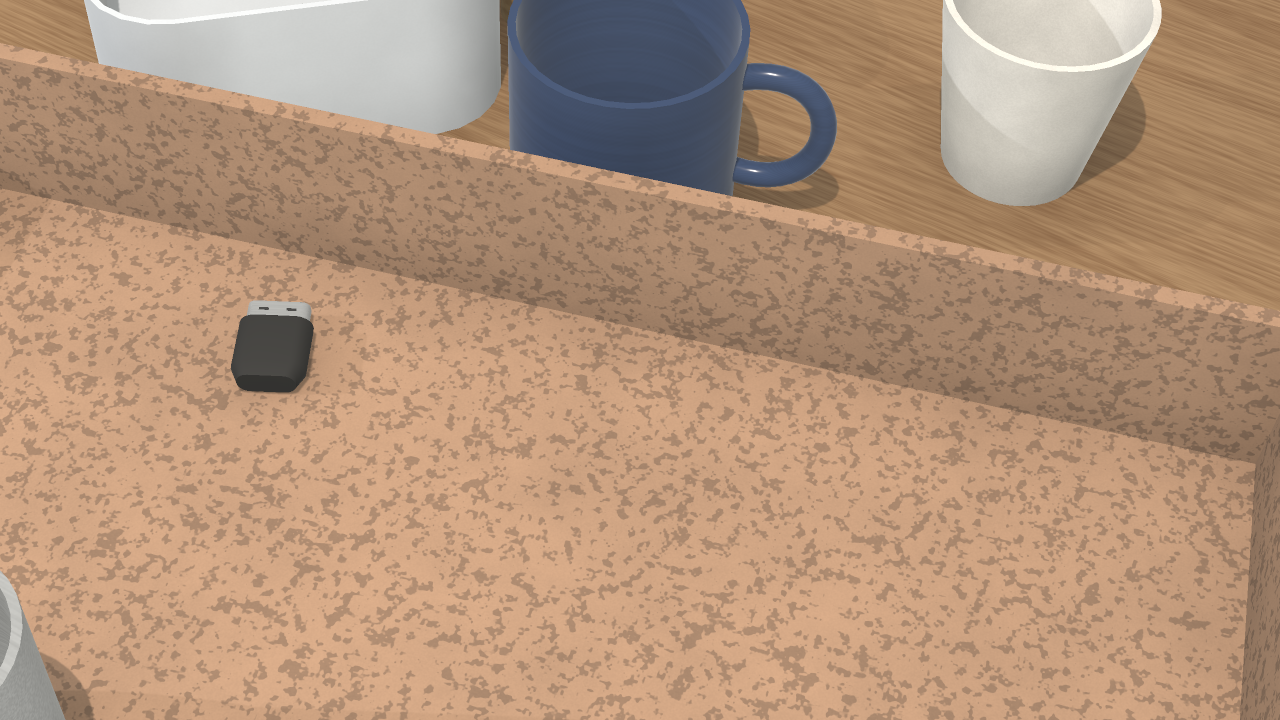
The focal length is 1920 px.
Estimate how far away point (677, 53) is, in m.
0.765
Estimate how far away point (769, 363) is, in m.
0.715
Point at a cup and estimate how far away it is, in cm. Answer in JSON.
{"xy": [1030, 106], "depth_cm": 72.3}
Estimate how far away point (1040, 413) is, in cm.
70.2
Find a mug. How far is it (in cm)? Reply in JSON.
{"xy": [646, 71], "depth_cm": 77.8}
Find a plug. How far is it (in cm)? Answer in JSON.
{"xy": [273, 346], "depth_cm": 69.5}
